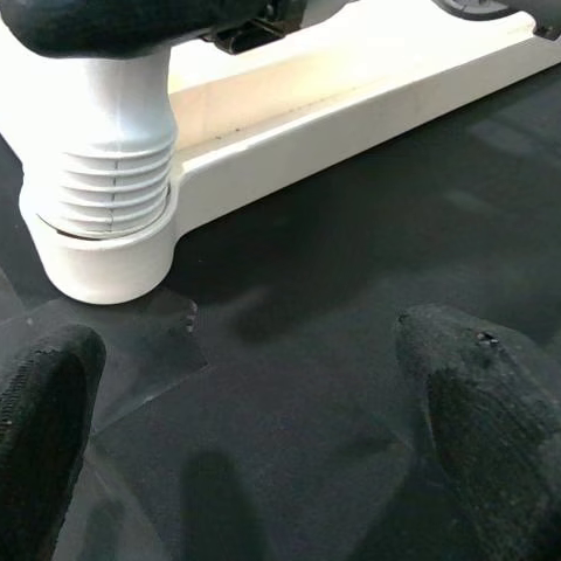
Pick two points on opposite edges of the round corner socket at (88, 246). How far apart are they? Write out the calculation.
True span: about 4.7 cm
Endpoints: (35, 245), (173, 249)
Apparent span = sqrt((173 - 35)^2 + (249 - 245)^2) = 138 px
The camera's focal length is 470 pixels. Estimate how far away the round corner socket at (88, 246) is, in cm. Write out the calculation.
Distance from the camera = focal length * true span / apparent span = 470 * 4.7 / 138 = 16.0 cm
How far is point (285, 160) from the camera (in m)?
0.204
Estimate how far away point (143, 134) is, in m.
0.126
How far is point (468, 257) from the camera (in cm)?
21.3
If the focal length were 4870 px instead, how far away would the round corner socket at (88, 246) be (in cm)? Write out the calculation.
Distance from the camera = focal length * true span / apparent span = 4870 * 4.7 / 138 = 165.9 cm
